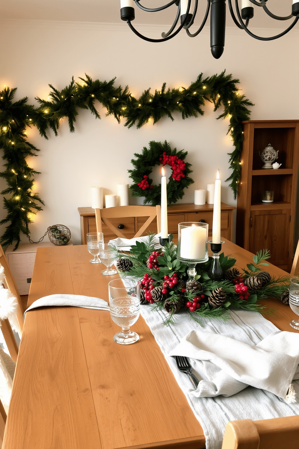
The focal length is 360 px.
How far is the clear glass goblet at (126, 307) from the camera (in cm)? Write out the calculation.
Opposite edges: (124, 279), (124, 344)
Actual span ≈ 18.1 cm
Apparent span = 344 − 279 = 65 px
Depth = focal length × actual span / apparent span = 360 × 18.1 / 65 = 100.2 cm
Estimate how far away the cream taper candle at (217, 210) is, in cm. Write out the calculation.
Opposite edges: (218, 169), (217, 243)
Actual span ≈ 22.8 cm
Apparent span = √((218 − 217)² + (243 − 169)²) = 74 px
Depth = focal length × actual span / apparent span = 360 × 22.8 / 74 = 110.9 cm
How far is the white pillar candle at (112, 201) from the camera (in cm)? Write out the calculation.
Opposite edges: (111, 194), (111, 207)
Actual span ≈ 12.2 cm
Apparent span = 207 − 194 = 13 px
Depth = focal length × actual span / apparent span = 360 × 12.2 / 13 = 337.8 cm
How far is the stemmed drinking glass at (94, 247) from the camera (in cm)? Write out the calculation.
Opposite edges: (94, 232), (94, 263)
Actual span ≈ 14.2 cm
Apparent span = 263 − 232 = 31 px
Depth = focal length × actual span / apparent span = 360 × 14.2 / 31 = 164.9 cm
